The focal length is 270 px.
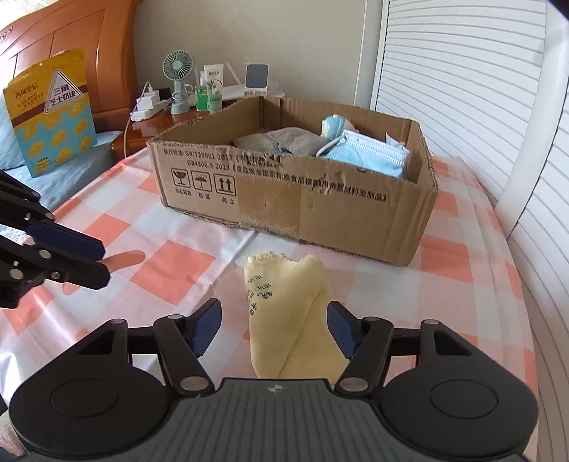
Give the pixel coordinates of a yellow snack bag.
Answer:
[52, 110]

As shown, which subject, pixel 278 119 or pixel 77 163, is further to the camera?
pixel 77 163

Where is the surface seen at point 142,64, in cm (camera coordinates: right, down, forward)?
(-53.1, -64.4, 78.1)

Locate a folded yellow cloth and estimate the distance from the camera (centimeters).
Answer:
(284,306), 15.7 centimeters

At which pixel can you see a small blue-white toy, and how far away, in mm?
(333, 127), 357 mm

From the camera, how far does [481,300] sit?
0.609ft

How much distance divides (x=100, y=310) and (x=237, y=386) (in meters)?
0.18

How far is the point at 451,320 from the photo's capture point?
0.17 meters

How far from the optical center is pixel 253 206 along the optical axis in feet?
0.74

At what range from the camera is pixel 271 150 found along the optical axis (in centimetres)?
31.3

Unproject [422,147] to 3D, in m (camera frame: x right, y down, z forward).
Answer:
(0.145, -0.089, 0.250)

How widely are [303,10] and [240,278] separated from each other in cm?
97.0

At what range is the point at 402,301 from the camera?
0.19m

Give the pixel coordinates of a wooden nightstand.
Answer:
(154, 121)

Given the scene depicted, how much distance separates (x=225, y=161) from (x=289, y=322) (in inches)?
5.23

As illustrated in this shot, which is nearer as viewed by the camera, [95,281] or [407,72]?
[95,281]

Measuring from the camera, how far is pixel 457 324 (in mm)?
170

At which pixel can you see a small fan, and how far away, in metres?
(179, 72), 0.687 metres

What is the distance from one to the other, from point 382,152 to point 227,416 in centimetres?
25.6

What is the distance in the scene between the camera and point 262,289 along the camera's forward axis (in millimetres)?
164

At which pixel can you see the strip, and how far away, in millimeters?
(129, 256), 160 millimeters

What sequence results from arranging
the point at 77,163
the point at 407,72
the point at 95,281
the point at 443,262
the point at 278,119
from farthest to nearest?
the point at 407,72
the point at 77,163
the point at 278,119
the point at 443,262
the point at 95,281

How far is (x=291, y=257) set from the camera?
223 mm
